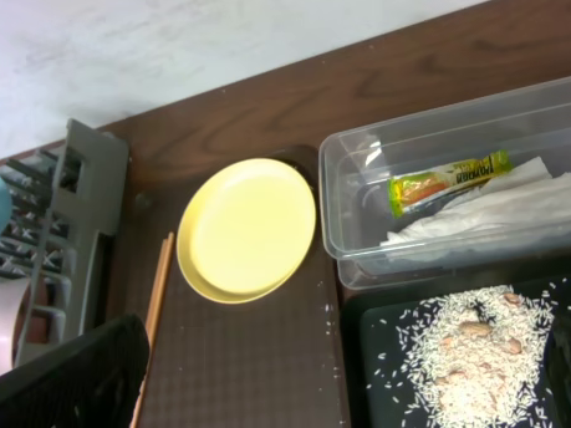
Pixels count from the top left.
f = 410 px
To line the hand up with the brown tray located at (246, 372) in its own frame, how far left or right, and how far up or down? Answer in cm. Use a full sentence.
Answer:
To line the gripper up with the brown tray located at (246, 372) in its own frame, it should move 10.3 cm to the left and 27.6 cm down.
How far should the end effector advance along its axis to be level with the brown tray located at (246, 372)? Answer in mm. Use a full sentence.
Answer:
The axial distance from the jaws to the brown tray located at (246, 372) is 246 mm.
